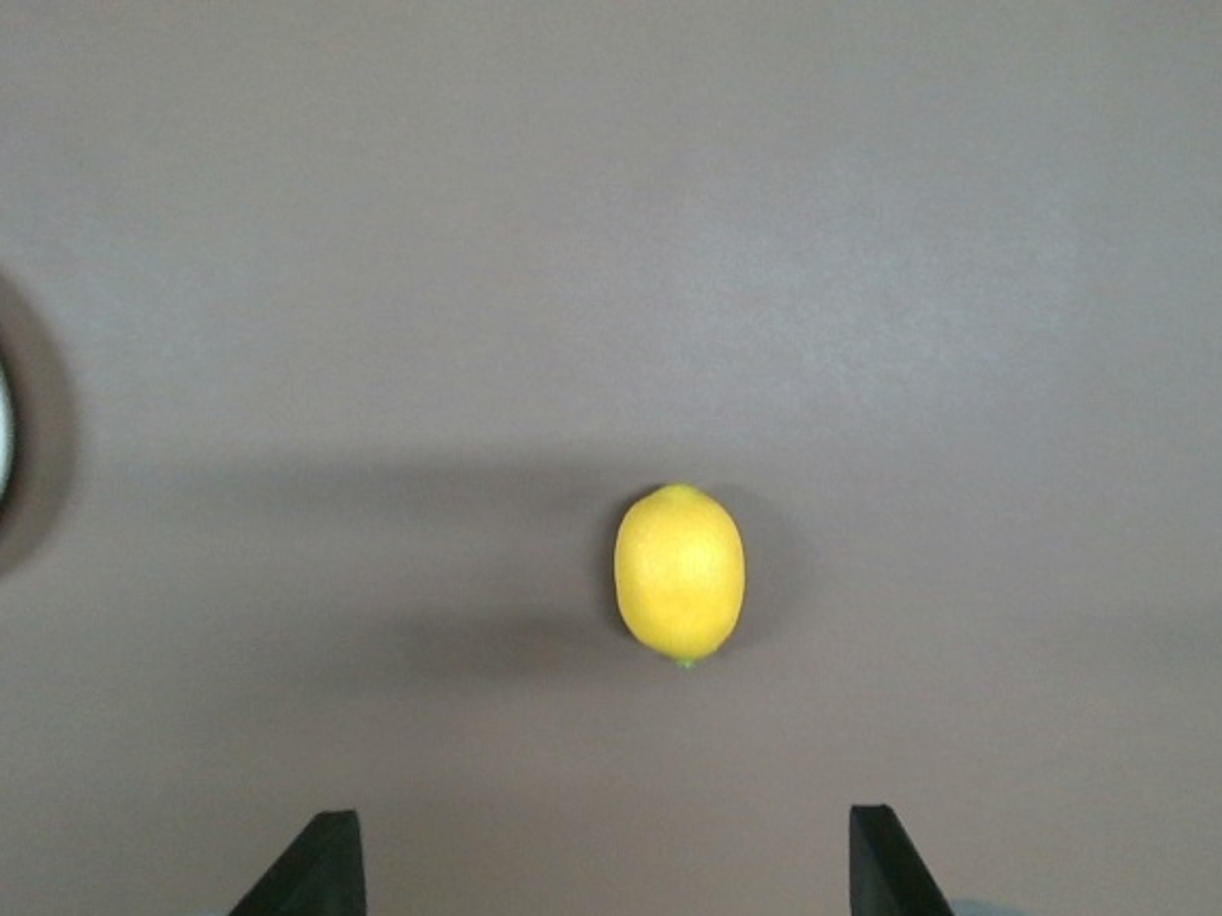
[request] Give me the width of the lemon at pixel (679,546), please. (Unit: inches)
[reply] 2.4in
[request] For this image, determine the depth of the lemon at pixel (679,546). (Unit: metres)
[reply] 0.388m
